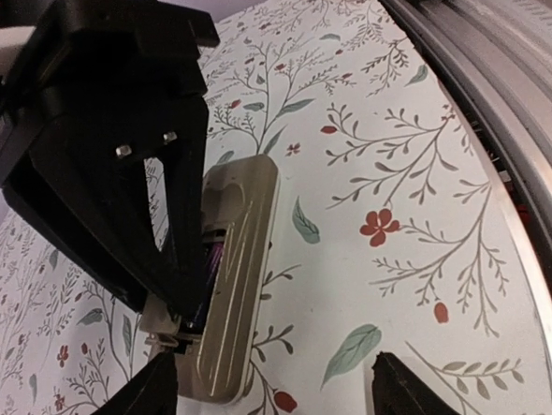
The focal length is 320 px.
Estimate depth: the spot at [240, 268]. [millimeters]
I'd say 141 millimeters.

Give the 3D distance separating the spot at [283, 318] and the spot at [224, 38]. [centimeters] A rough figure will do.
Just about 41 centimeters.

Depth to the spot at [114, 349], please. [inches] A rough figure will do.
It's 6 inches away.

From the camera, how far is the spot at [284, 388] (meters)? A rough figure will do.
It's 0.11 meters away.

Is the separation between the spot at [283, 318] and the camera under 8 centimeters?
no

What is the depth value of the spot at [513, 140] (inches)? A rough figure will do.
About 5 inches.

